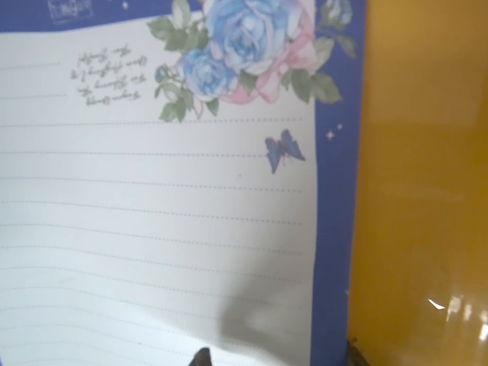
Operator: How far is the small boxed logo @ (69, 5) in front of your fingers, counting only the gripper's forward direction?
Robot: 3.4 cm from the fingertips.
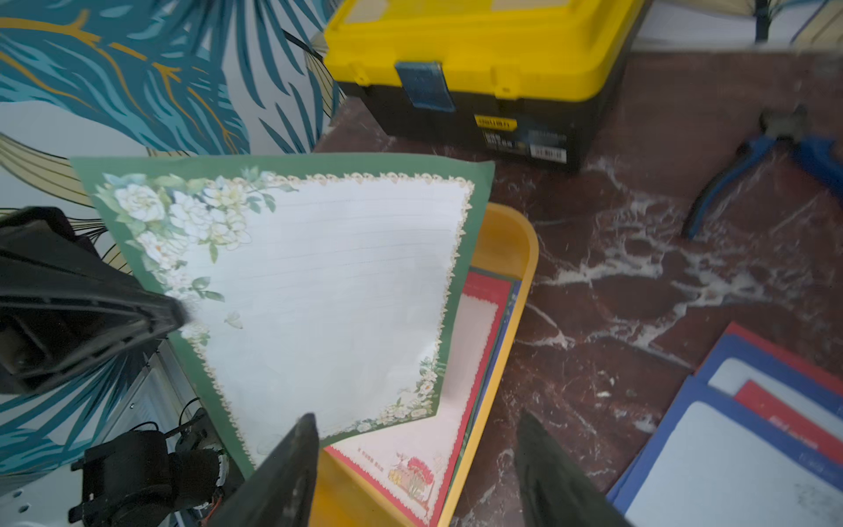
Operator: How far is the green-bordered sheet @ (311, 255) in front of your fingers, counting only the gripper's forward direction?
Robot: 7.4 cm from the fingertips.
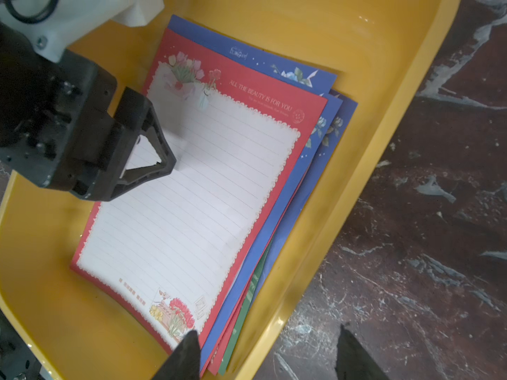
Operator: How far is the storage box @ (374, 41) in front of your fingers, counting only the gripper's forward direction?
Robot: 14.6 cm from the fingertips.
